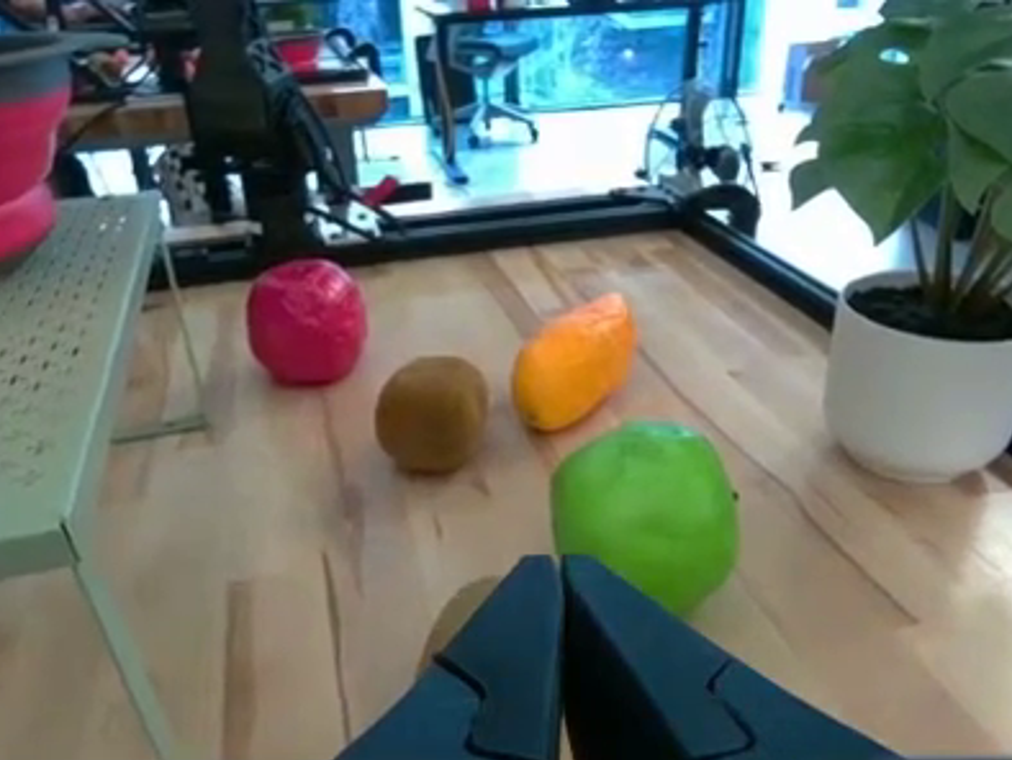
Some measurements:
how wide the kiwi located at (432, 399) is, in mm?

55 millimeters

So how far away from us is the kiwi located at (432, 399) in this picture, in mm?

422 millimeters

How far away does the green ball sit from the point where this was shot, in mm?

310 millimeters

